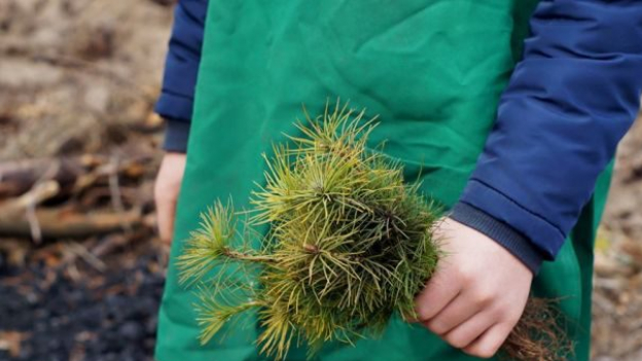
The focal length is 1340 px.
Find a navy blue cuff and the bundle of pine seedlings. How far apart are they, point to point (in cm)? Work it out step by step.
Navy blue cuff: at (499, 233), depth ≈ 97.6 cm
Bundle of pine seedlings: at (335, 252), depth ≈ 90.6 cm
Gap in the image plane ≈ 11.9 cm
Depth gap = 97.6 − 90.6 = 7.0 cm
Distance = √(gap in the image plane² + depth gap²) = √(11.9² + 7.0²) = 13.8 cm
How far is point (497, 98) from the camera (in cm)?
104.6
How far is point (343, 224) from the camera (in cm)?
90.5
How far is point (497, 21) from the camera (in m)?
1.03
